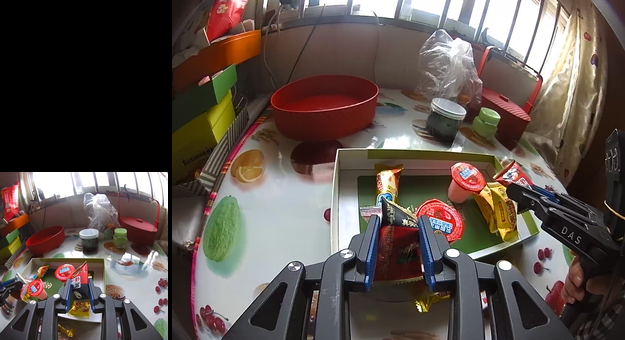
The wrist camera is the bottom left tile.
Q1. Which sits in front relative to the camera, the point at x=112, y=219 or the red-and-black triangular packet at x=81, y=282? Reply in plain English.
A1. The red-and-black triangular packet at x=81, y=282, I think.

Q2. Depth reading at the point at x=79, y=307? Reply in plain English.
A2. Estimated at 11.6 centimeters.

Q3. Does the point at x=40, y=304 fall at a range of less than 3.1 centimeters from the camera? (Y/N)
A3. N

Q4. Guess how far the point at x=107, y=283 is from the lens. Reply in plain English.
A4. It's about 18.0 centimeters away.

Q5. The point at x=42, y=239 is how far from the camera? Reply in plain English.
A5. 43.7 centimeters, roughly.

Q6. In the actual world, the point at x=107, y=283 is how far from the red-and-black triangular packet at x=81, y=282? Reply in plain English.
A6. About 10.3 centimeters, straight-line.

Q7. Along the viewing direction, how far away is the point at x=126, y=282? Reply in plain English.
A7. About 17.2 centimeters.

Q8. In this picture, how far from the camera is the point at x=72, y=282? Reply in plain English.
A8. It's roughly 10.8 centimeters from the lens.

